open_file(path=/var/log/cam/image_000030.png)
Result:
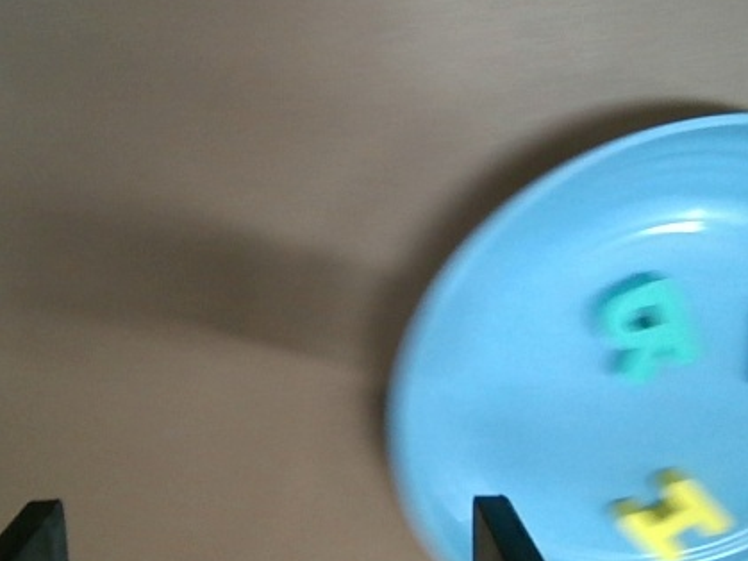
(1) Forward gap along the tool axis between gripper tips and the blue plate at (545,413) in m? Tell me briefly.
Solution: Approximately 0.075 metres.
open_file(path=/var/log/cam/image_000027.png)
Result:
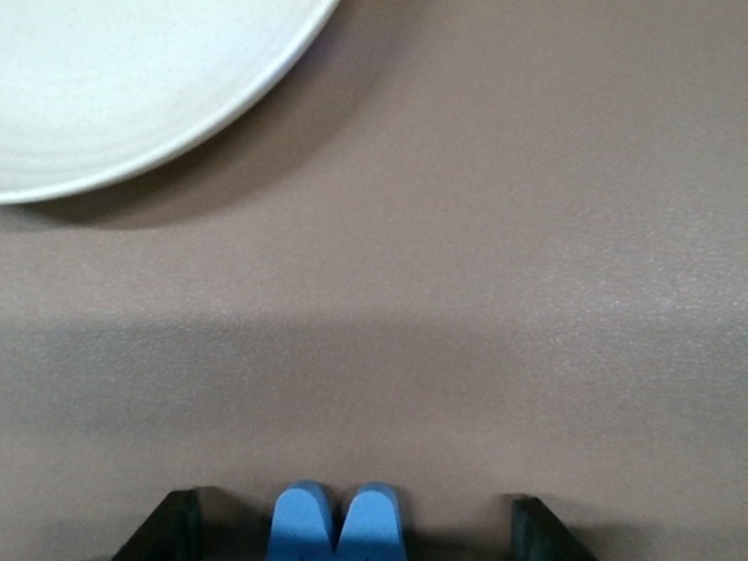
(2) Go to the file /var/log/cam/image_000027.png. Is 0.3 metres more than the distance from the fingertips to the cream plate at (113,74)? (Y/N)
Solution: Y
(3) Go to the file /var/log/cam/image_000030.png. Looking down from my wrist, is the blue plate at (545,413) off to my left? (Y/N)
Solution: N
